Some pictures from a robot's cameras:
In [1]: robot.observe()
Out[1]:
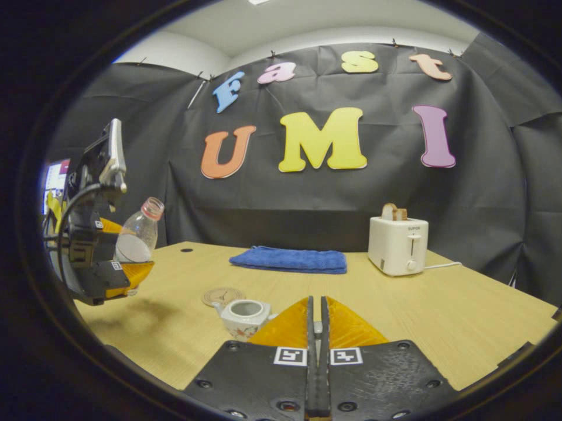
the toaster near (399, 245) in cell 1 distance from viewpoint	15.0 inches.
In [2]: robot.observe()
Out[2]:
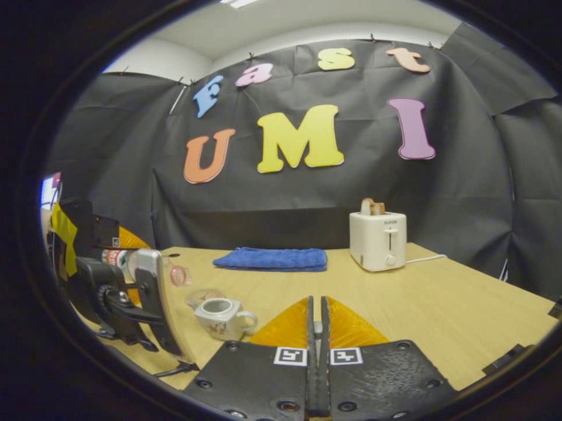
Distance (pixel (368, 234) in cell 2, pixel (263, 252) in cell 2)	14.8 inches.
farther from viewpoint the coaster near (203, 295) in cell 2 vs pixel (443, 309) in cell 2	The coaster near (203, 295) in cell 2.
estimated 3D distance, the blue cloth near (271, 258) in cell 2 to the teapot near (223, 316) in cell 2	15.0 inches.
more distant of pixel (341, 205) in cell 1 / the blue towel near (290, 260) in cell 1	Pixel (341, 205) in cell 1.
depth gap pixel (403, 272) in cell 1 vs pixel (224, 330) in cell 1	5.8 inches.
